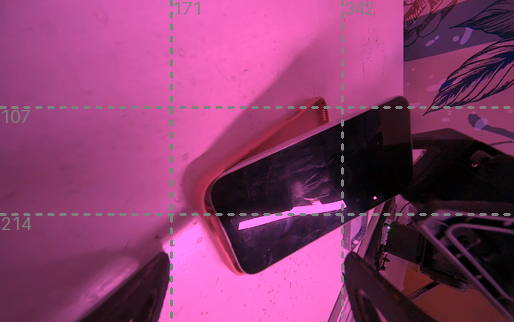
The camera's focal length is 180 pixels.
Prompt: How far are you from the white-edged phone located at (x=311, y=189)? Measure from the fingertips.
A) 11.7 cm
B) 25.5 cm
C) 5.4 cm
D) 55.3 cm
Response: C

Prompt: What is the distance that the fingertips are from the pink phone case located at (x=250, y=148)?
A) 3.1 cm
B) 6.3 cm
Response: B

